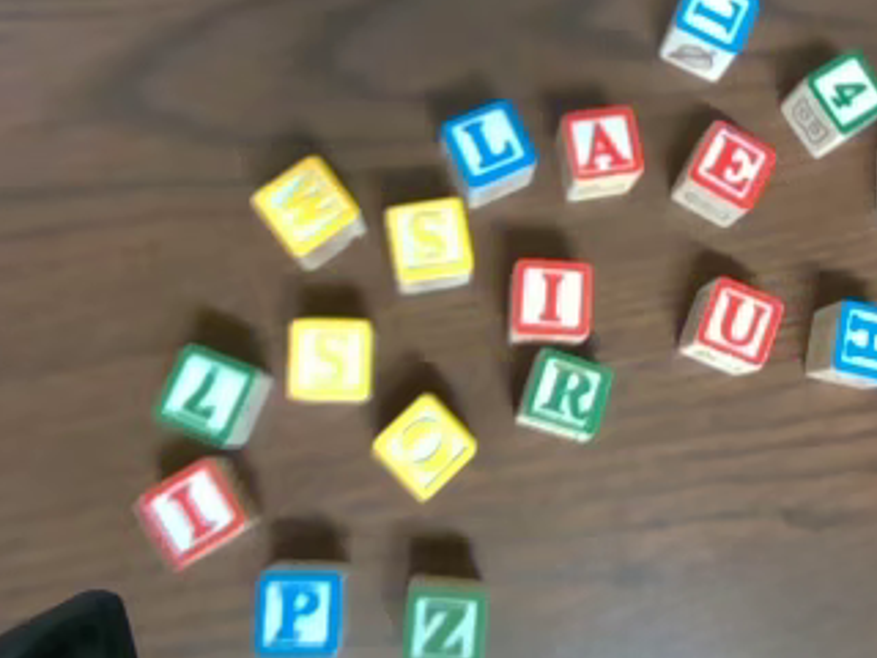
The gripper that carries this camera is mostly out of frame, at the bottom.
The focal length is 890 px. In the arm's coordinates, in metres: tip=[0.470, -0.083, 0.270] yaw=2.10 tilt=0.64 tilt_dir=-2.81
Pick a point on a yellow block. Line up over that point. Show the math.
Yellow block: at (426, 448)
Going straight down, the gripper lands at: (463, 521)
Offset right in the image ≈ -0.016 m
Offset up in the image ≈ 0.029 m
Image right, in the arm's axes = (cos(yaw), sin(yaw)) = (cos(2.10), sin(2.10)) = (-0.505, 0.863)
Image up, in the arm's axes = (-sin(yaw), cos(yaw)) = (-0.863, -0.505)
Move = offset right · image right + offset up · image up = -0.016 · (-0.505, 0.863) + 0.029 · (-0.863, -0.505) = (-0.017, -0.028) m
Goal = tip + move = (0.470, -0.083) + (-0.017, -0.028) = (0.453, -0.111) m
Length of the move = √((-0.017)² + (-0.028)²) = 0.033 m
Lined up before the move (within 0.02 m)? 0.033 ≥ 0.02, so no
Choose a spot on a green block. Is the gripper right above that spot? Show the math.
Green block: at (565, 398)
Going straight down, the gripper lands at: (463, 521)
Offset right in the image ≈ 0.038 m
Offset up in the image ≈ 0.049 m
Image right, in the arm's axes = (cos(yaw), sin(yaw)) = (cos(2.10), sin(2.10)) = (-0.505, 0.863)
Image up, in the arm's axes = (-sin(yaw), cos(yaw)) = (-0.863, -0.505)
Move = offset right · image right + offset up · image up = 0.038 · (-0.505, 0.863) + 0.049 · (-0.863, -0.505) = (-0.061, 0.008) m
Goal = tip + move = (0.470, -0.083) + (-0.061, 0.008) = (0.409, -0.075) m
Length of the move = √((-0.061)² + 0.008²) = 0.062 m
Lined up (within 0.02 m)? 0.062 ≥ 0.02, so no
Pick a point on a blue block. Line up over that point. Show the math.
Blue block: at (297, 634)
Going straight down, the gripper lands at: (463, 521)
Offset right in the image ≈ -0.061 m
Offset up in the image ≈ -0.039 m
Image right, in the arm's axes = (cos(yaw), sin(yaw)) = (cos(2.10), sin(2.10)) = (-0.505, 0.863)
Image up, in the arm's axes = (-sin(yaw), cos(yaw)) = (-0.863, -0.505)
Move = offset right · image right + offset up · image up = -0.061 · (-0.505, 0.863) + (-0.039) · (-0.863, -0.505) = (0.064, -0.033) m
Goal = tip + move = (0.470, -0.083) + (0.064, -0.033) = (0.534, -0.116) m
Length of the move = √(0.064² + (-0.033)²) = 0.072 m
Lined up before the move (within 0.02 m)? 0.072 ≥ 0.02, so no
